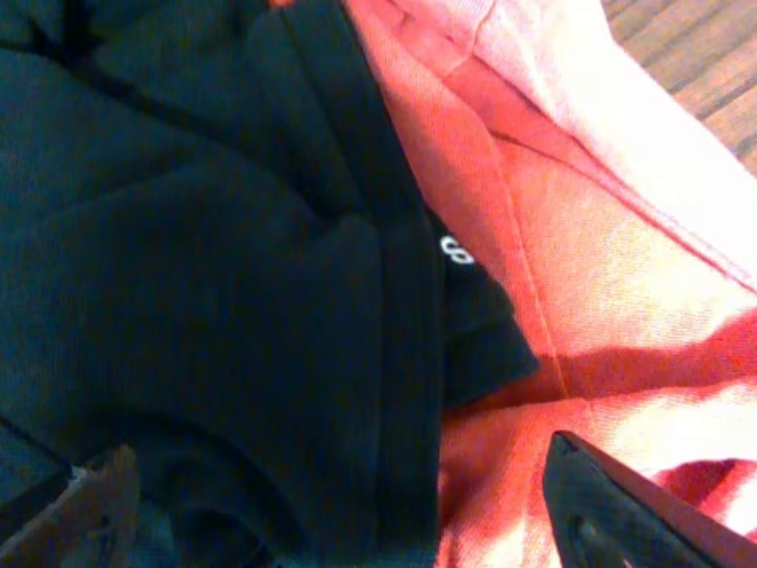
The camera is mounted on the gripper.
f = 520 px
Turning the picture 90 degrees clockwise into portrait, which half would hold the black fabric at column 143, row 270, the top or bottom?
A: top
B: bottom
A

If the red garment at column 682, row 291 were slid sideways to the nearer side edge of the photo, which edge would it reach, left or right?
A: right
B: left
A

